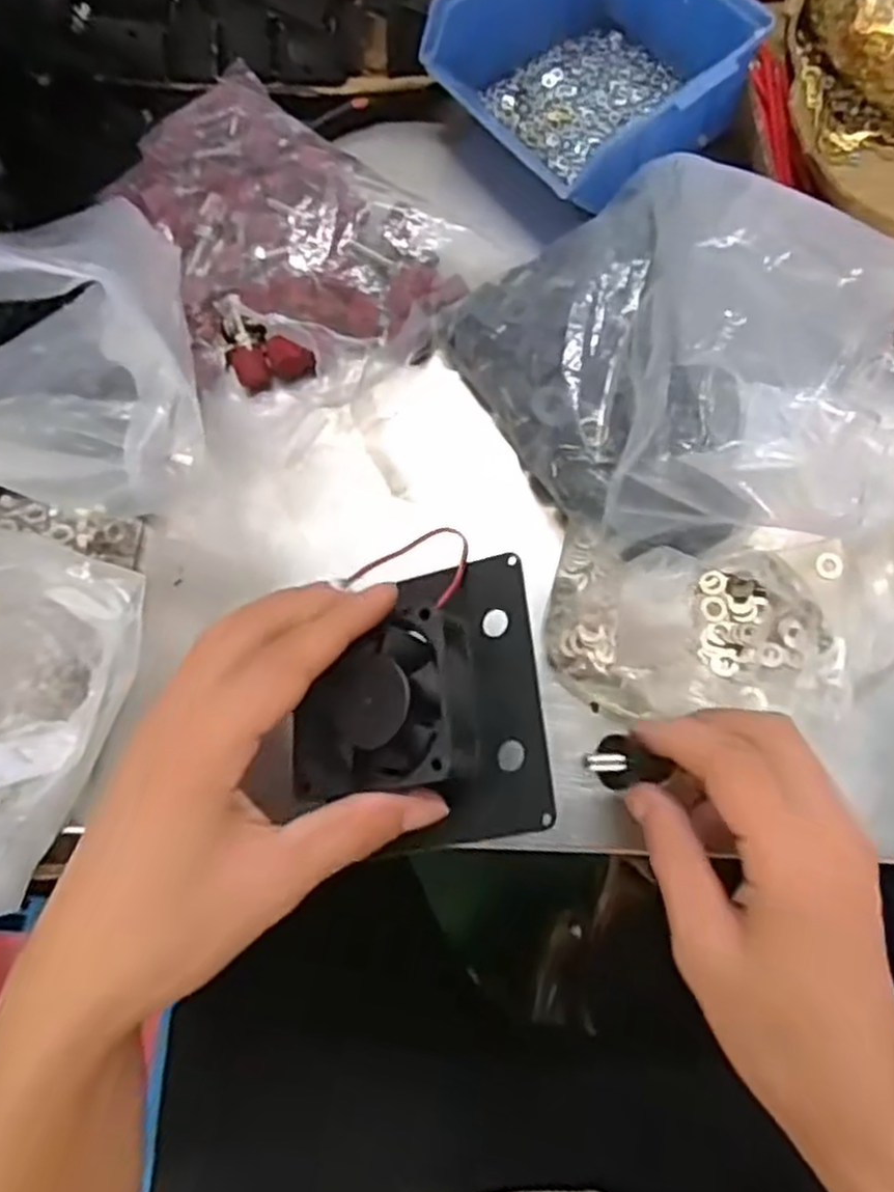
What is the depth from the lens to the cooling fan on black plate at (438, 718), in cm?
28.3
